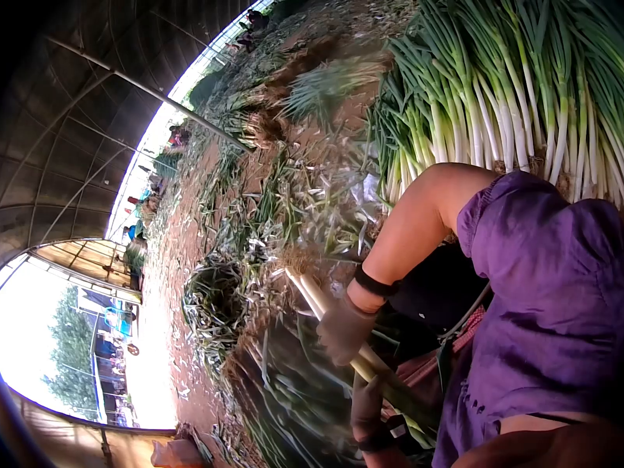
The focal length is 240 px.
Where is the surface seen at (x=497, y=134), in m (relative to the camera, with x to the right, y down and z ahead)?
(0.565, -0.319, 0.533)

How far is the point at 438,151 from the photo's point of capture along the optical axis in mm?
743

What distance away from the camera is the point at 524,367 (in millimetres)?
124

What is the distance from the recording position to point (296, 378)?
2.314ft

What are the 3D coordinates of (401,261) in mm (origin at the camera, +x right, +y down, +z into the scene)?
(118, 37, 302)

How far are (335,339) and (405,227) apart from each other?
0.23 metres

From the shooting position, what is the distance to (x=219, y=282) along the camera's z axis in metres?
2.17

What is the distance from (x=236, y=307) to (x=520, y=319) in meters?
2.08

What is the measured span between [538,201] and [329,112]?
7.052 ft

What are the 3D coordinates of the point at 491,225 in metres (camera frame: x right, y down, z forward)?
(0.151, -0.008, 0.162)

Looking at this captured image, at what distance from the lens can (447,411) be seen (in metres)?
0.27

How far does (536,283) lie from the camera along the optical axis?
0.359 feet

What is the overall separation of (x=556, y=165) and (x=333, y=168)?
1.40m

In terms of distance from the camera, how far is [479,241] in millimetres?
180

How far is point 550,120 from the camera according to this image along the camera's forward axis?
37.9cm

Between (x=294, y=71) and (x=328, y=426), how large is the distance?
10.747ft

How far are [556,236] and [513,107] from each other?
662 mm

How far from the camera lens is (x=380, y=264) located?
316mm
